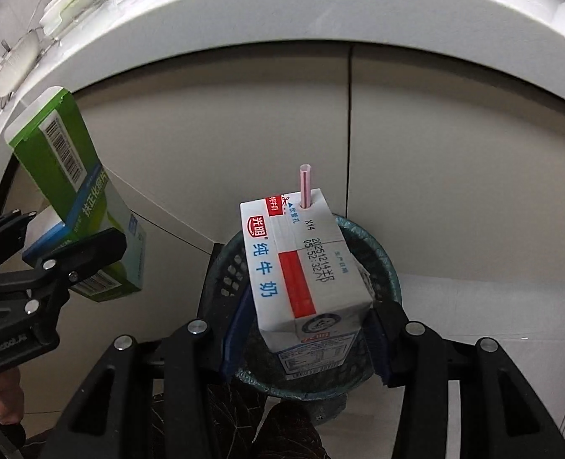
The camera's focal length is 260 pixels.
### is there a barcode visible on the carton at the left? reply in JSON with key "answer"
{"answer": "yes"}

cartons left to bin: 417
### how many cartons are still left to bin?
There are 417 cartons left to bin.

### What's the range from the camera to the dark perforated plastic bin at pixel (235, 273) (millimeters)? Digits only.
415

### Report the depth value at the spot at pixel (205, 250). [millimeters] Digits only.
825

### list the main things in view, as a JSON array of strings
["milk carton", "straw", "green carton", "bin", "black grippers", "cabinet doors", "countertop"]

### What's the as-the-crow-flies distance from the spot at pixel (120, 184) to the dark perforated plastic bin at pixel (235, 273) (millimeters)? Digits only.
306

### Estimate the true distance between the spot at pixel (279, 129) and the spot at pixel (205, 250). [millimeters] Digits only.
680

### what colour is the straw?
pink

